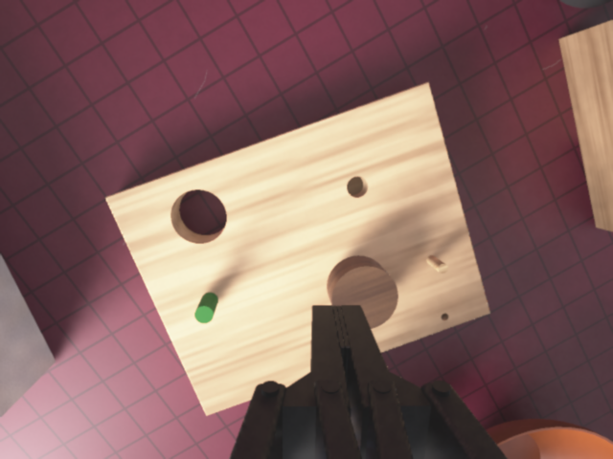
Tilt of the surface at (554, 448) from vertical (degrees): 47
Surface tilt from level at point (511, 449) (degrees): 0
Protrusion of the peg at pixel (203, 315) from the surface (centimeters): 2
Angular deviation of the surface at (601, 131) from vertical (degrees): 0
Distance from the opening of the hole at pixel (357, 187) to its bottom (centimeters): 1
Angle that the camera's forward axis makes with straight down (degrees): 13
